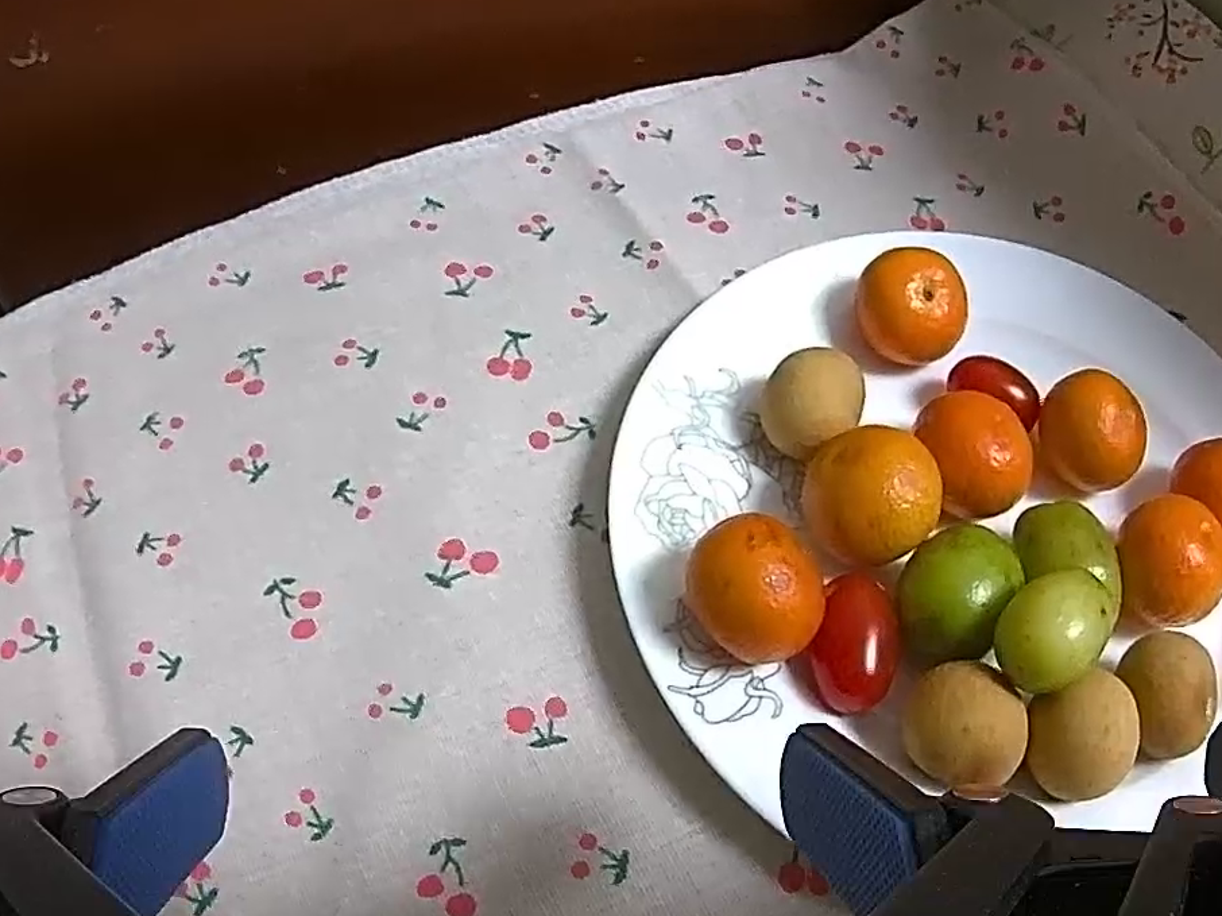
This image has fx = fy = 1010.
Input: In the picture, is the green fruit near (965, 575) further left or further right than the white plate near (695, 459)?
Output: Right
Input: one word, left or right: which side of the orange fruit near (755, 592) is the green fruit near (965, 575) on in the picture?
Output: Right
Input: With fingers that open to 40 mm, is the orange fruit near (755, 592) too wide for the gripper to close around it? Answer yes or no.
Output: No
